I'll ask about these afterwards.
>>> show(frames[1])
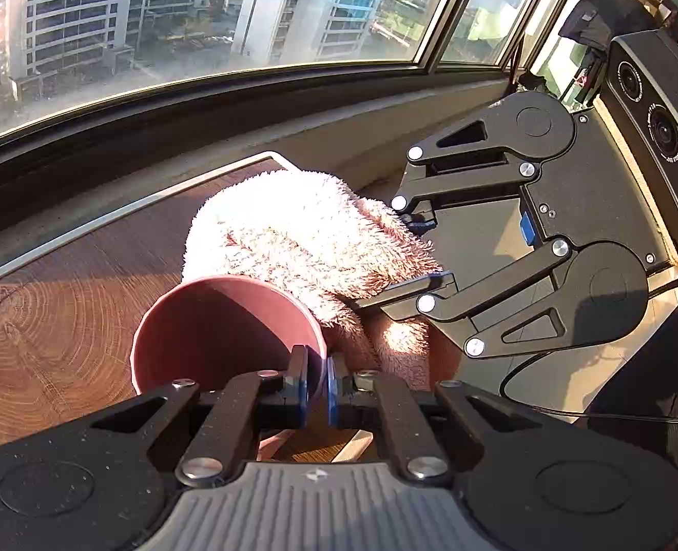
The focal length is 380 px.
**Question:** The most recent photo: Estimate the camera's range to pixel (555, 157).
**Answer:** It's about 150 mm away.

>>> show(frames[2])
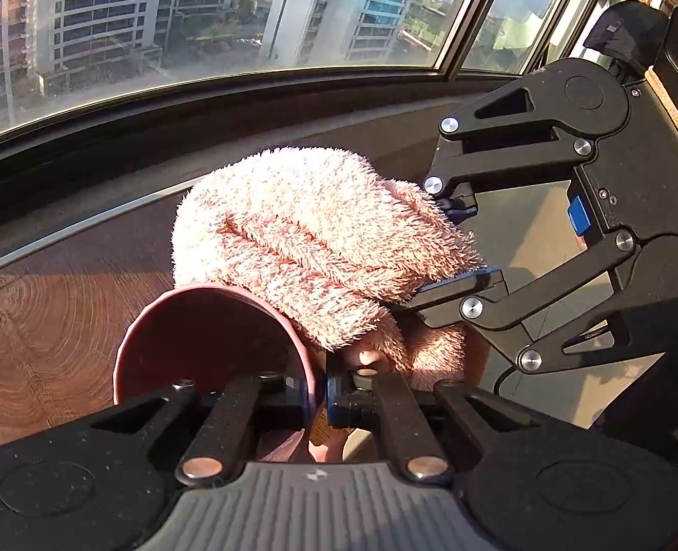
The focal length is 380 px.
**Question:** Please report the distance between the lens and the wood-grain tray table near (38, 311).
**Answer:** It's roughly 219 mm from the lens.

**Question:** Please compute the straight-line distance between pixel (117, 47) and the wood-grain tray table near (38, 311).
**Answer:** They're about 279 mm apart.

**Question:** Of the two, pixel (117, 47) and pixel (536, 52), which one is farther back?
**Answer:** I think pixel (536, 52).

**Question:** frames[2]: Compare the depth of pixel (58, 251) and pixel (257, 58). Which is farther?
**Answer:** Pixel (257, 58) is the farther one.

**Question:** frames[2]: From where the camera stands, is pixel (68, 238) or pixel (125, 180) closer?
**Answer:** Pixel (68, 238), by the look of it.

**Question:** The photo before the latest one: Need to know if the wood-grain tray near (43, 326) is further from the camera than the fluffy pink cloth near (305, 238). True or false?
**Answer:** True

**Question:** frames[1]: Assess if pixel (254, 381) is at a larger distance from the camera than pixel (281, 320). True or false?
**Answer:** False

